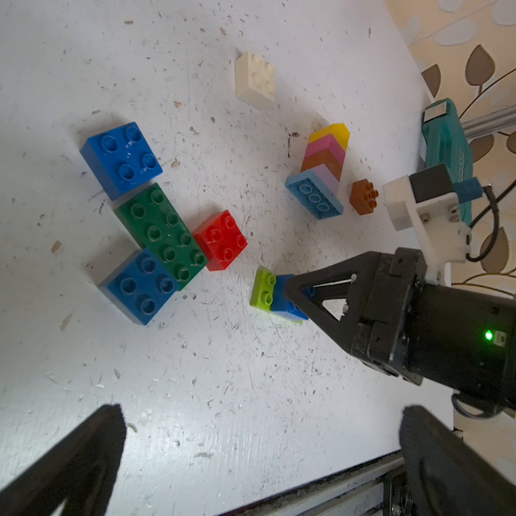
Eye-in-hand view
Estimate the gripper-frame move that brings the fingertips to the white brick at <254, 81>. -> 0.6 centimetres left, 10.4 centimetres up and 22.5 centimetres forward
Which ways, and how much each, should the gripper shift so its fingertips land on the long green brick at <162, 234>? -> 6.6 centimetres left, 1.5 centimetres up and 11.3 centimetres forward
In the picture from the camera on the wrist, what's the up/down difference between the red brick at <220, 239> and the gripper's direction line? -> 0.7 centimetres up
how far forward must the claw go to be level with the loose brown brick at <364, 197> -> 30.6 centimetres
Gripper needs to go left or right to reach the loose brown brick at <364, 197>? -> Right
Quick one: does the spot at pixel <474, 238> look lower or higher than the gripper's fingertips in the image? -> Higher
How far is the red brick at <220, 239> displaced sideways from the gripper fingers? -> 3.0 centimetres left
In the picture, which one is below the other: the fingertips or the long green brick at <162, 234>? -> The fingertips
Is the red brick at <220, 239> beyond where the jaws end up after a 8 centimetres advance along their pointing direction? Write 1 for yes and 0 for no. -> 1
